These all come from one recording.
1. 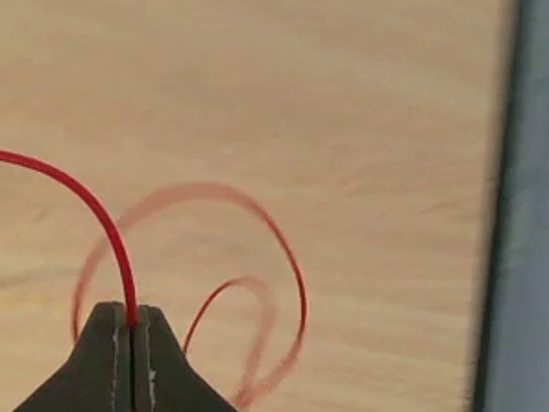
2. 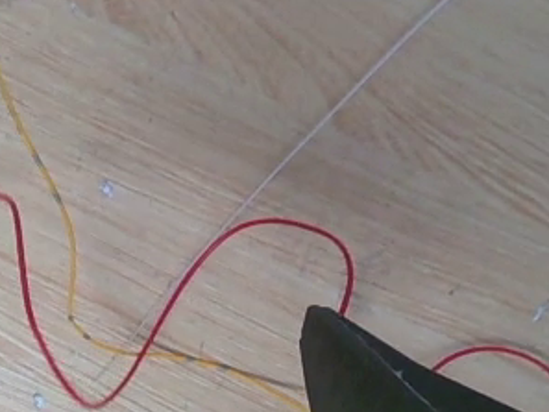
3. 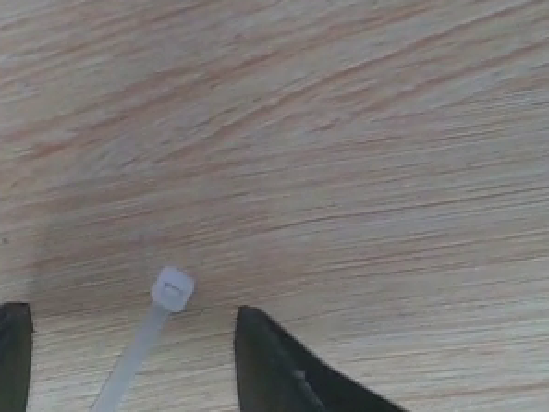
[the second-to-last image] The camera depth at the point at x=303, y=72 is 27.7 cm.
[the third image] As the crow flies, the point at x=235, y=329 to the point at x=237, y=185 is 3.0 cm.
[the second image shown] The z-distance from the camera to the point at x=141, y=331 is 26.8 cm.
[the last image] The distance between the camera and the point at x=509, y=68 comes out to 15.7 cm.
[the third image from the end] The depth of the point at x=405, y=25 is 43.3 cm.
